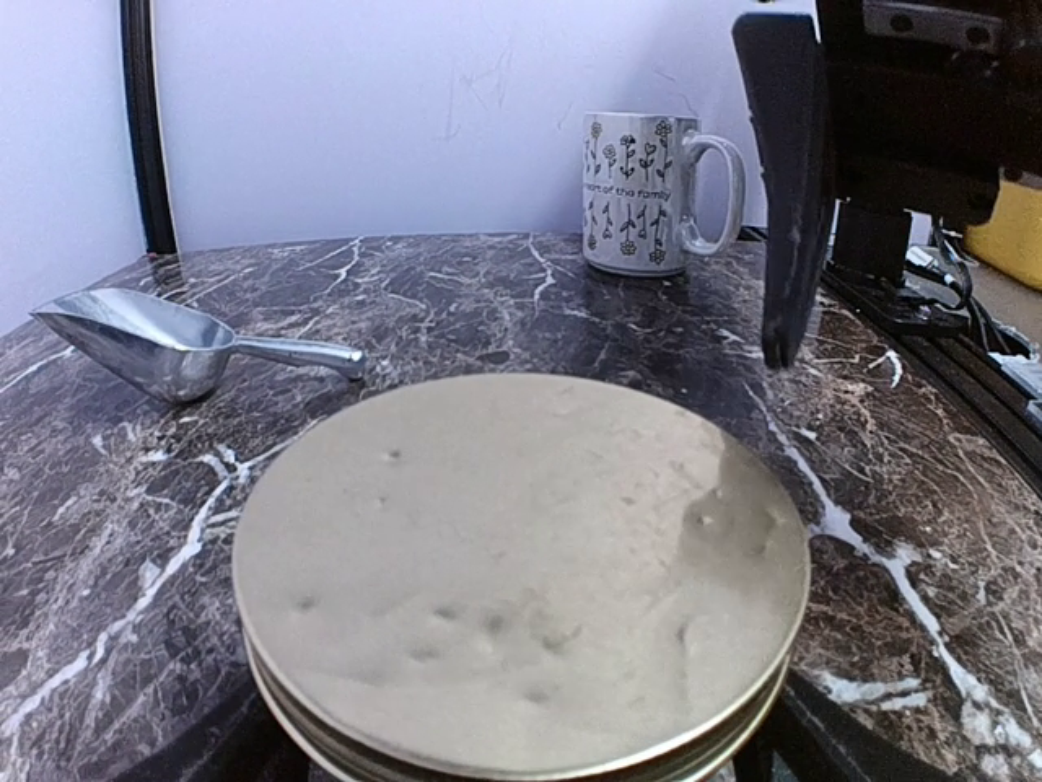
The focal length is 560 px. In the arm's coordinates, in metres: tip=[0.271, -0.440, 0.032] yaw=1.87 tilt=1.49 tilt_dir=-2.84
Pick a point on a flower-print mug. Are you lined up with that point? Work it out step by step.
Flower-print mug: pixel (652, 193)
Where the gripper would land if it went straight down: (520, 690)
Error right in the picture ≈ 0.096 m
Error up in the picture ≈ 0.329 m
Picture right, in the arm's axes = (cos(yaw), sin(yaw)) = (cos(1.87), sin(1.87)) = (-0.295, 0.956)
Picture up, in the arm's axes = (-sin(yaw), cos(yaw)) = (-0.956, -0.295)
Move = error right × picture right + error up × picture up = 0.096 × (-0.295, 0.956) + 0.329 × (-0.956, -0.295) = (-0.343, -0.005) m
New position = tip + move = (0.271, -0.440) + (-0.343, -0.005) = (-0.072, -0.445) m
Distance to move = √((-0.343)² + (-0.005)²) = 0.343 m
Lined up (within 0.02 m)? 0.343 ≥ 0.02, so no
